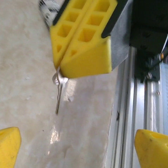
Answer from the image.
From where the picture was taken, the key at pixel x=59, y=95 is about 0.32 m away.
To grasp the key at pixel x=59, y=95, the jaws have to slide left.
